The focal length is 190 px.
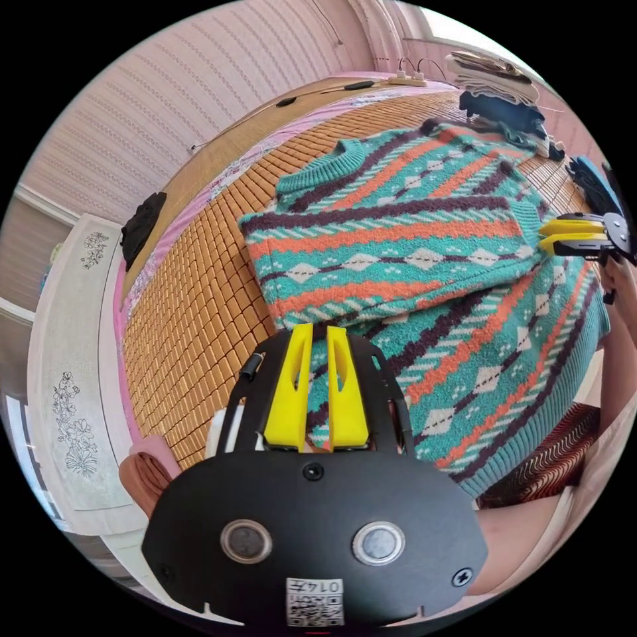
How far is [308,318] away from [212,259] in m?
0.299

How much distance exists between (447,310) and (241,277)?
1.072ft

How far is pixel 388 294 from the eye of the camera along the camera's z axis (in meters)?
0.205

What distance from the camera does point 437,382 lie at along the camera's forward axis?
177 millimetres

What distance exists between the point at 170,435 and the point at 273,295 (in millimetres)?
452

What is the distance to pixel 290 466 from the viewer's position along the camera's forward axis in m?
0.046

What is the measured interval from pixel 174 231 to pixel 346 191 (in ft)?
2.127

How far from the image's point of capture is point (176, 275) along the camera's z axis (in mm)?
423

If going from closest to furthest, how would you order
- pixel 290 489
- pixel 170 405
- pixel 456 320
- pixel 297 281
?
pixel 290 489 → pixel 456 320 → pixel 297 281 → pixel 170 405

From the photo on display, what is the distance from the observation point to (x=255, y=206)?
357 millimetres

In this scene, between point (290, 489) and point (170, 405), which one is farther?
point (170, 405)

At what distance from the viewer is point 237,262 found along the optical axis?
33.0cm

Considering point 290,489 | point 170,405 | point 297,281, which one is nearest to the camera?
point 290,489

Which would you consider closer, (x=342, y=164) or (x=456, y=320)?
(x=456, y=320)

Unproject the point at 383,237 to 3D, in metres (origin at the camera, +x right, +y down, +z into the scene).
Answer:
(0.086, -0.118, 0.227)

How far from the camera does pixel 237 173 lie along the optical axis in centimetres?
44.6

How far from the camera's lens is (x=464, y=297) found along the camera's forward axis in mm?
179

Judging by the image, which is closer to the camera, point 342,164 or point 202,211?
point 342,164

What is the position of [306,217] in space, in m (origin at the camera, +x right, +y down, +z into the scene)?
(-0.022, -0.169, 0.266)

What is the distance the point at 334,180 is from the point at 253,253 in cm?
19.2

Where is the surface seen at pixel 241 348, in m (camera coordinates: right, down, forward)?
(-0.129, 0.038, 0.288)

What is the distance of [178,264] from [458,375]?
66.8 cm

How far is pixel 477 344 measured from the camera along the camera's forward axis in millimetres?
166
